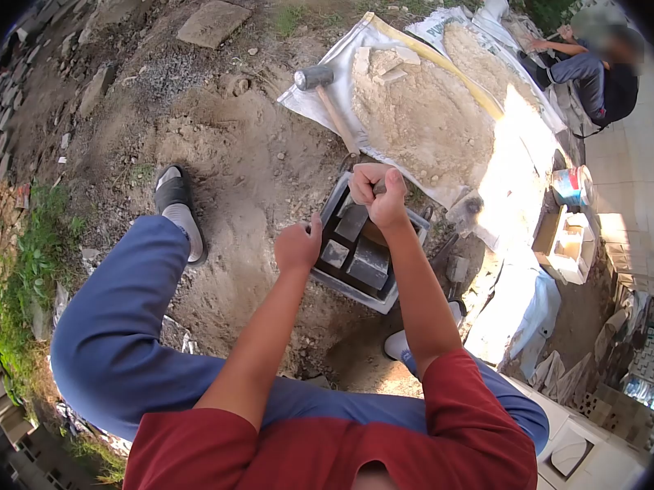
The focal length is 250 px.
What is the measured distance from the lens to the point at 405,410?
0.412m

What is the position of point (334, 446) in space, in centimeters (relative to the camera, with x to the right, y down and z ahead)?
(0.8, 21.7, 20.8)

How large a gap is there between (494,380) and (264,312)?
495 mm

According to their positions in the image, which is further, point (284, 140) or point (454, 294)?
point (454, 294)

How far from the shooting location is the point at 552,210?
80.0cm

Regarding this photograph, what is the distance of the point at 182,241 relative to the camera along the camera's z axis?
0.469 metres

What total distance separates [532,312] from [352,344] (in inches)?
32.31

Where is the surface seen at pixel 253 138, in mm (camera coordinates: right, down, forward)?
(-198, -292, 622)

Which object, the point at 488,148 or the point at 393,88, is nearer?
the point at 393,88

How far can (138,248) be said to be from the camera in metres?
0.336

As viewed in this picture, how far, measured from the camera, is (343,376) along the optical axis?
0.687 metres

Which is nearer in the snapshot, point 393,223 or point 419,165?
point 393,223

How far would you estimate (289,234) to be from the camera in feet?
1.623

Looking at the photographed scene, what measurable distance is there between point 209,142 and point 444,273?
2.592ft

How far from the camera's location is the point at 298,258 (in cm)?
48.3

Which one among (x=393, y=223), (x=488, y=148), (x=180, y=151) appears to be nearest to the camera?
(x=393, y=223)

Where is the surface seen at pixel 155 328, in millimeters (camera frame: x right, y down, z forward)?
(-229, 110, 266)

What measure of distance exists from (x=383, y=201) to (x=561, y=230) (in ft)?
3.024

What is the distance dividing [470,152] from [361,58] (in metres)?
0.455

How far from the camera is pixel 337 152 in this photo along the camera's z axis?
0.648 m

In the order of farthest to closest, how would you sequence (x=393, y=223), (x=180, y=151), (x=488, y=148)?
(x=488, y=148) > (x=180, y=151) > (x=393, y=223)

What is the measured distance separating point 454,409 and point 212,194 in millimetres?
692

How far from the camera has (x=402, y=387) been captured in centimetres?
71.9
